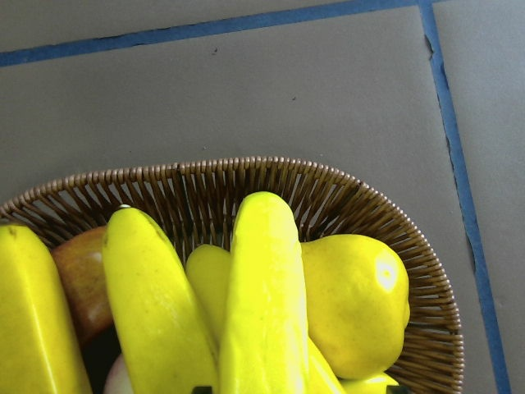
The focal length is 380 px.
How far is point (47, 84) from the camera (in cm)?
26.0
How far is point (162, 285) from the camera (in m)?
0.167
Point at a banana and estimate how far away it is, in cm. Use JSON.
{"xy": [168, 346], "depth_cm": 15.7}
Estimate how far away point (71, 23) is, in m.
0.263
